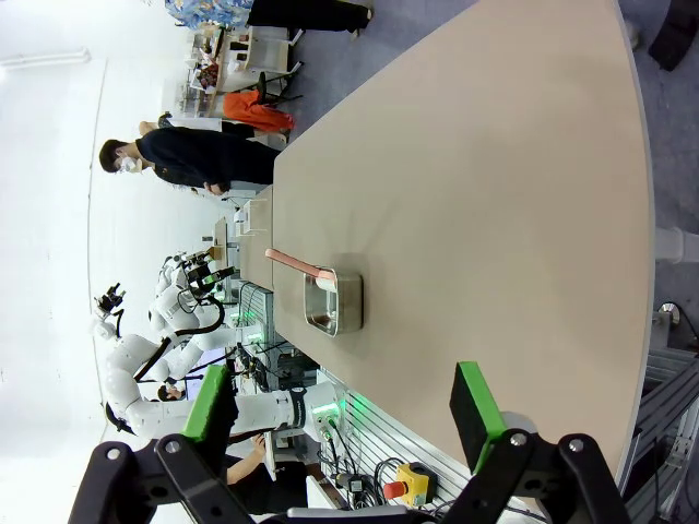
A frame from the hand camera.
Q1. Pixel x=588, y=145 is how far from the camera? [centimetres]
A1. 30.7 centimetres

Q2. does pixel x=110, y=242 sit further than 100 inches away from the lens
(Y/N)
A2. Y

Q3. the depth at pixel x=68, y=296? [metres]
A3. 3.656 metres

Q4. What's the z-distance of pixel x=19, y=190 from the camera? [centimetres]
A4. 329.8 centimetres

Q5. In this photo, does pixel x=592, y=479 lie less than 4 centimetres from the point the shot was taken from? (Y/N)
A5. N

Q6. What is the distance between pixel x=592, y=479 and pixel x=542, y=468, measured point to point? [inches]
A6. 0.6 inches

